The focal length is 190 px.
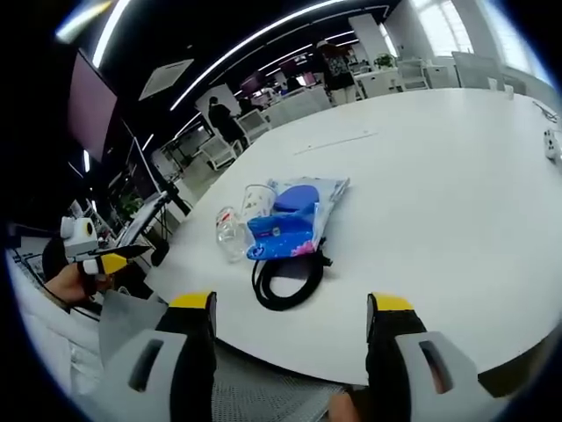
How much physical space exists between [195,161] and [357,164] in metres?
5.32

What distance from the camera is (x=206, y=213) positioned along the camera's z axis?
612mm

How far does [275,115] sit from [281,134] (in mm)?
373

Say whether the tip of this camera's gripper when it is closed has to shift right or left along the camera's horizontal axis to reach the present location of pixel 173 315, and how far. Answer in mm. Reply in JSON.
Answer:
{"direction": "left", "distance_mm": 64}

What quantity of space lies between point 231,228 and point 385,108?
75.6cm

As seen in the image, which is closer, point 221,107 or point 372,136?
point 372,136

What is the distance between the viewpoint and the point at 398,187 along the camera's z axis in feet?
0.94

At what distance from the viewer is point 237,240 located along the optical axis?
33.7 cm

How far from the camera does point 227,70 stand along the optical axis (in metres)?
4.16

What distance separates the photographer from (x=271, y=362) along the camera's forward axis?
17.0 cm

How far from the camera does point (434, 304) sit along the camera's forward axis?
0.445 feet

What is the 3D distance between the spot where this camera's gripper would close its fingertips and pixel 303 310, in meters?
0.11

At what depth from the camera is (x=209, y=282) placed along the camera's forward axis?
333 mm

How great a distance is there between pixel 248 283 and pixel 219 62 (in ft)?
16.68

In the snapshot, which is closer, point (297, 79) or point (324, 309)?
point (324, 309)

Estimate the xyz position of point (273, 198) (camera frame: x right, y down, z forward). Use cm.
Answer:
(-3.2, -3.2, 36.7)

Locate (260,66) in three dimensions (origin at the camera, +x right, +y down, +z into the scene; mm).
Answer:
(-863, -4380, 4146)

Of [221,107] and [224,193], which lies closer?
[224,193]

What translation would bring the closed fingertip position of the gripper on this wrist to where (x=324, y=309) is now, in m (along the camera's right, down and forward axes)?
(0.031, 0.060, 0.074)

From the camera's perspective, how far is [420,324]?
6.1 cm

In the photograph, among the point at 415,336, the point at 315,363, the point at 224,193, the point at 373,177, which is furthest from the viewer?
the point at 224,193

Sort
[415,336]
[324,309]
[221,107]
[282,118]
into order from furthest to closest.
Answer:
1. [221,107]
2. [282,118]
3. [324,309]
4. [415,336]

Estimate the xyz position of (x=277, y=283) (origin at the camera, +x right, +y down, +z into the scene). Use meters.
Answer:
(-0.018, 0.103, 0.262)

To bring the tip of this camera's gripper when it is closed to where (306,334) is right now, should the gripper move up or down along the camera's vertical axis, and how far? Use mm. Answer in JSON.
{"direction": "down", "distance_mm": 87}

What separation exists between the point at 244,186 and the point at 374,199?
44.1 centimetres

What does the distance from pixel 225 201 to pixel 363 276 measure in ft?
1.69

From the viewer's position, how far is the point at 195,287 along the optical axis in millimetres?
341
